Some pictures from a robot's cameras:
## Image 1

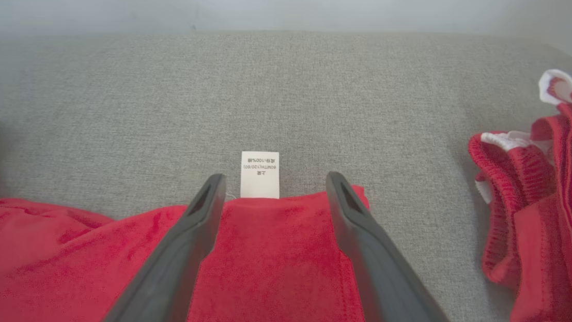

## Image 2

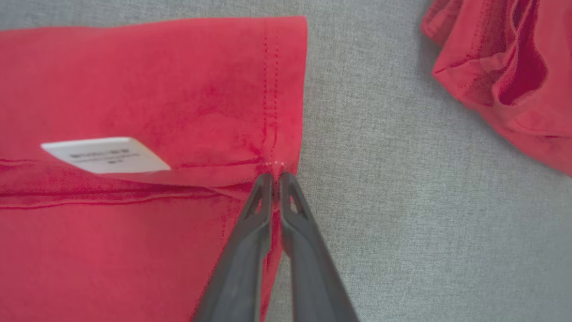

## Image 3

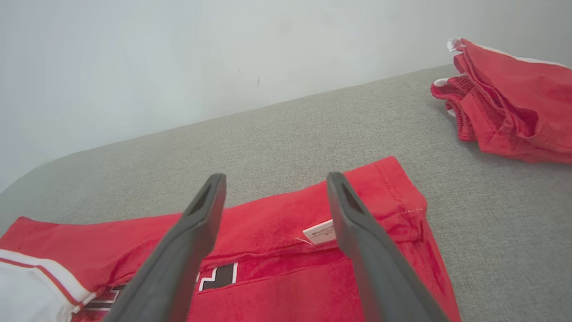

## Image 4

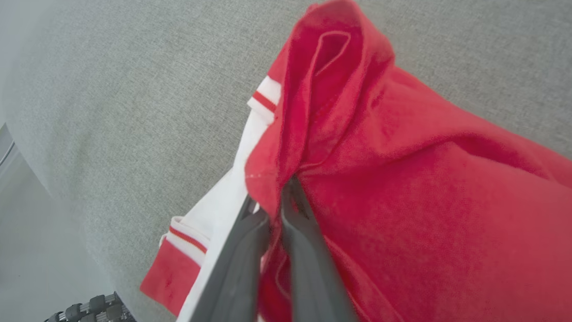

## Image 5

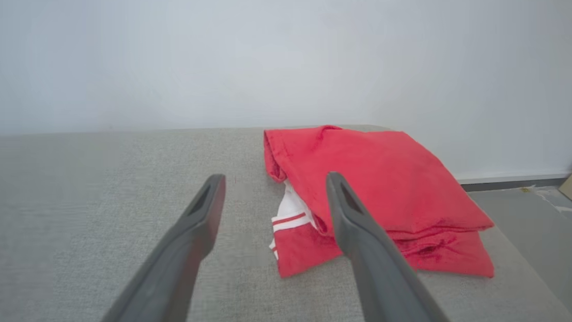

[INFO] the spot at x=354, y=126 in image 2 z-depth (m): 0.142
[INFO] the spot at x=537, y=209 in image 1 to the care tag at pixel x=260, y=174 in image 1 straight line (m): 0.161
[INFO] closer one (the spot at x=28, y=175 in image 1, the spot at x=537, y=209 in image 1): spot at x=537, y=209 in image 1
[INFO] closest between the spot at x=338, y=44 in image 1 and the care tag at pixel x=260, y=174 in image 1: care tag at pixel x=260, y=174 in image 1
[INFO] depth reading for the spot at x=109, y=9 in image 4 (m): 0.276
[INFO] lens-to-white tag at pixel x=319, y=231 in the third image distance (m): 0.180
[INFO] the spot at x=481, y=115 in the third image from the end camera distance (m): 0.221
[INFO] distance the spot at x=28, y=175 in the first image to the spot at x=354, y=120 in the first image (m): 0.248
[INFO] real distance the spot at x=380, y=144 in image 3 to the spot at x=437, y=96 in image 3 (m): 0.089
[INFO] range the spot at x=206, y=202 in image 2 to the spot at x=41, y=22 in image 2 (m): 0.112
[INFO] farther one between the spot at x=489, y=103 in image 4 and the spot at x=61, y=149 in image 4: spot at x=61, y=149 in image 4
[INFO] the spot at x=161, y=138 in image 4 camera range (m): 0.188
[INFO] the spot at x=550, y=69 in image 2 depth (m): 0.105
